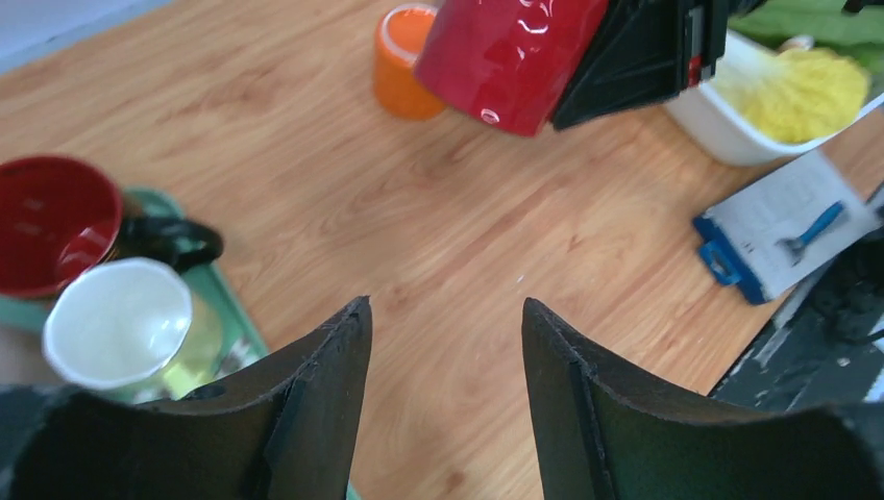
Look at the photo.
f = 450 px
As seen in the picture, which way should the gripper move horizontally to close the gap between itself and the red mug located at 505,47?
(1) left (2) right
(2)
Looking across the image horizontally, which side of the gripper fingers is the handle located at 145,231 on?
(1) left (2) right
(1)
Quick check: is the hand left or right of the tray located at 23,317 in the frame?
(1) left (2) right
(2)
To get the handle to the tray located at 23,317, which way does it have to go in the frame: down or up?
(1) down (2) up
(1)
